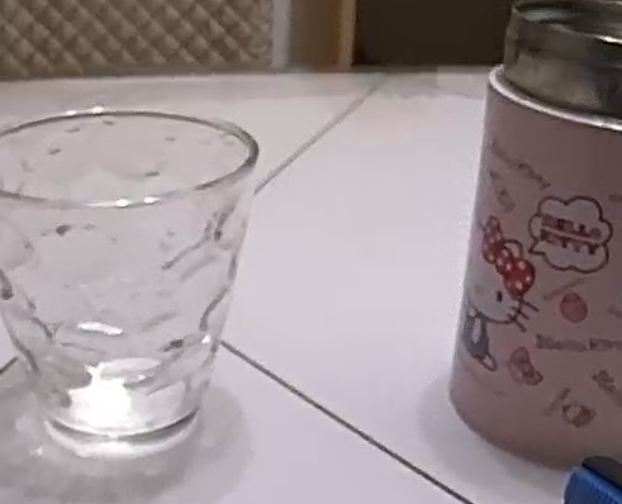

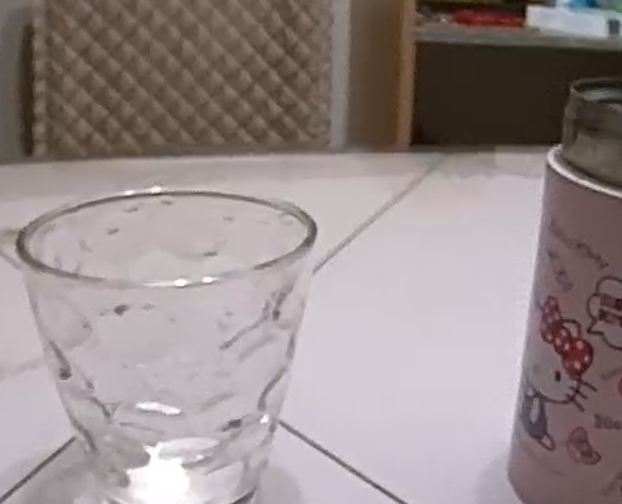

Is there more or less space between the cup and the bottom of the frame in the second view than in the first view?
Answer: less
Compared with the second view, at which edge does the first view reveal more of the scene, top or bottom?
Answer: bottom
